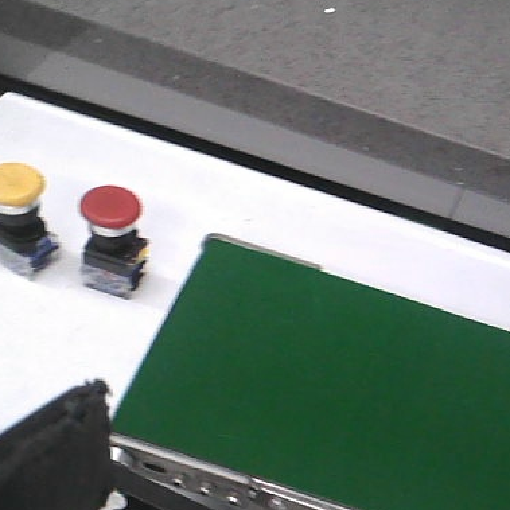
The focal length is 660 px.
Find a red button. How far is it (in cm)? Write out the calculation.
Location: (112, 207)
Opposite edges: (80, 207), (140, 207)
Apparent size = 140 - 80 = 60 px
Physical size ≈ 3.7 cm
Depth = focal length × physical size / apparent size = 660 × 3.7 / 60 = 40.7 cm
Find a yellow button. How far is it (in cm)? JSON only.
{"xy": [11, 185], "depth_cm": 42.4}
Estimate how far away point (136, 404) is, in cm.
34.3
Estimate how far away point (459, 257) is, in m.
0.577
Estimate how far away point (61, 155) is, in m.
0.558
